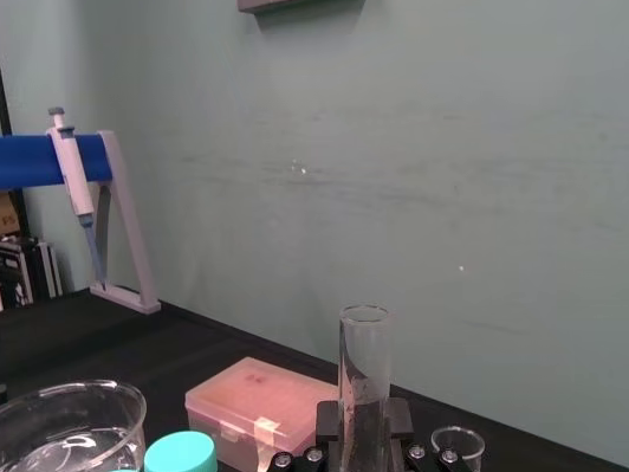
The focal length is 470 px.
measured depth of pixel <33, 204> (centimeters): 173.1
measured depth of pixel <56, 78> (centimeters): 142.2
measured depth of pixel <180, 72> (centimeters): 106.5
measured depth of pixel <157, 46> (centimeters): 109.8
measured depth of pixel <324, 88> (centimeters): 83.1
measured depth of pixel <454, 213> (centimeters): 72.3
